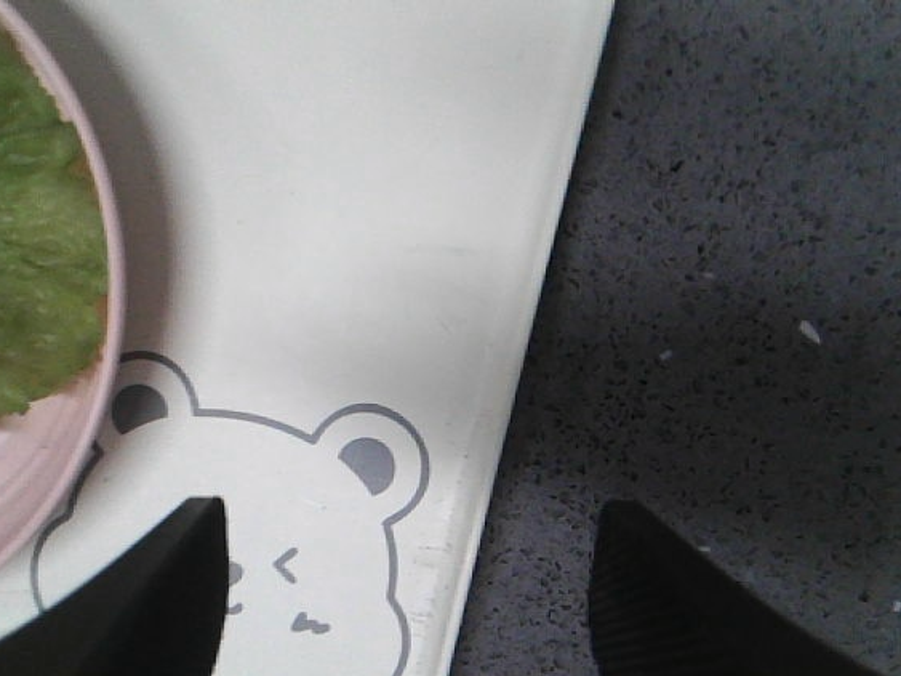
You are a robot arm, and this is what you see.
How far ahead of the fingertips is the tray at (x=340, y=175), measured along the gripper's pointing direction?
A. 13 cm
B. 20 cm
Answer: A
What lateral offset separates the tray at (x=340, y=175) from the gripper's fingertips?
A. left by 2 cm
B. right by 2 cm
Answer: A
